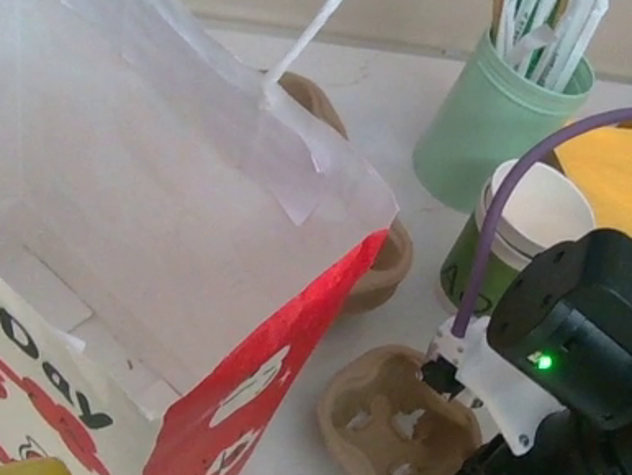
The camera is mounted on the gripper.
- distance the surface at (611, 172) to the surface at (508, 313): 0.460 metres
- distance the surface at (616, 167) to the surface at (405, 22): 0.298 metres
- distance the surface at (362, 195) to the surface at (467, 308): 0.131 metres
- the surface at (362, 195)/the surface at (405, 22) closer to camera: The surface at (362, 195)
